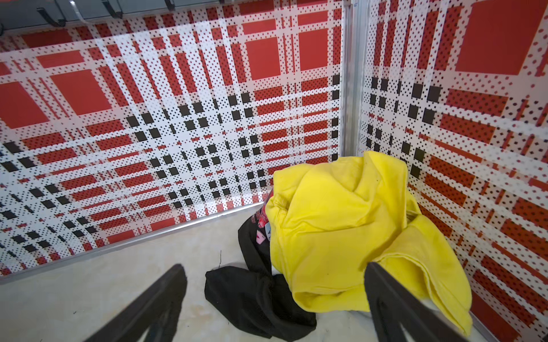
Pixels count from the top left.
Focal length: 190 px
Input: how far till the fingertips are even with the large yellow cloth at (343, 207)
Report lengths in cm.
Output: 18.9cm
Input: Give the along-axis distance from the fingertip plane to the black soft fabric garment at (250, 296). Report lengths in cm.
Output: 14.1cm
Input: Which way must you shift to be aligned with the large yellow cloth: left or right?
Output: Right
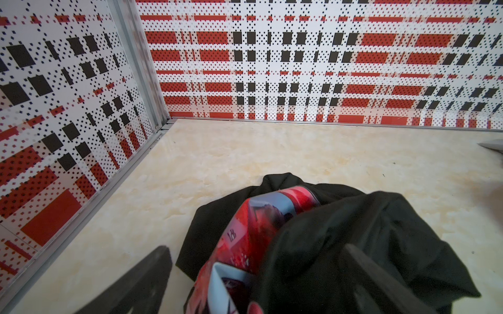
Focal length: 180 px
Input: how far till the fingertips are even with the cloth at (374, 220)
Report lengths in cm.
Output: 2.8cm
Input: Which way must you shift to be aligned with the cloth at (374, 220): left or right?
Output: Right
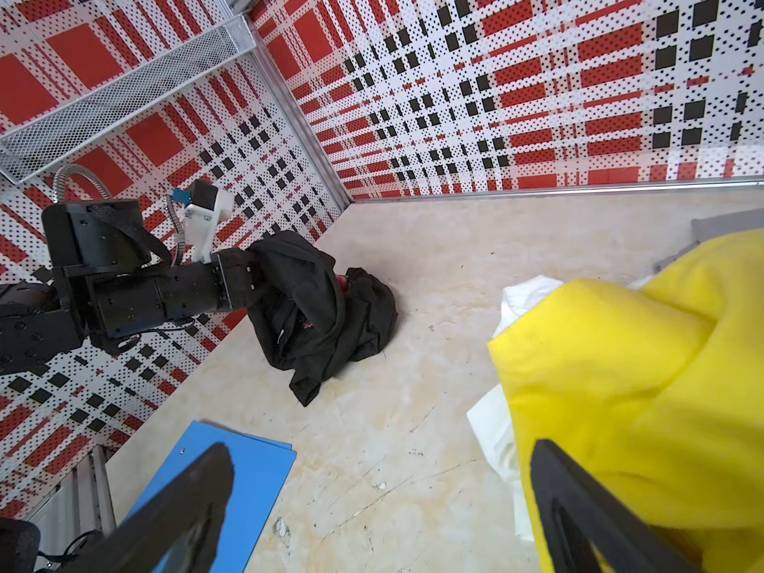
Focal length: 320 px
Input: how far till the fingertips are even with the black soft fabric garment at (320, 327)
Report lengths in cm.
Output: 28.3cm
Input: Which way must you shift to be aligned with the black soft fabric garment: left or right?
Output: Left
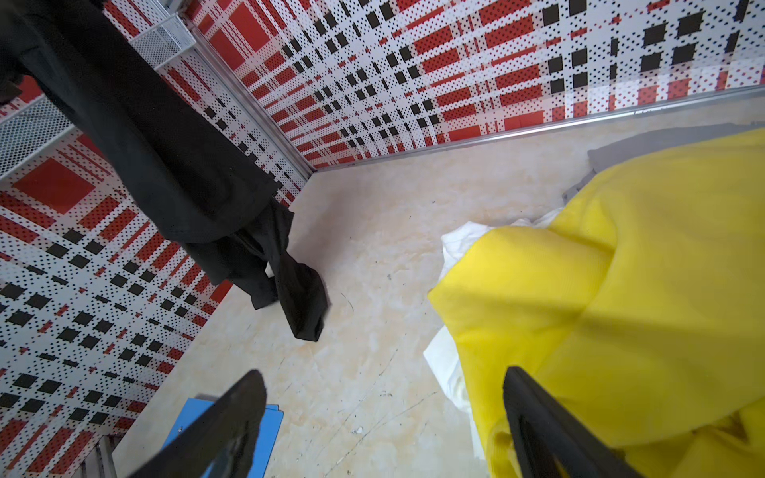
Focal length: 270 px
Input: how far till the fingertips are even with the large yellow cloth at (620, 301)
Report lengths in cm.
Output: 4.3cm
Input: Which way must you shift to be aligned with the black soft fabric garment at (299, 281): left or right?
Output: Left
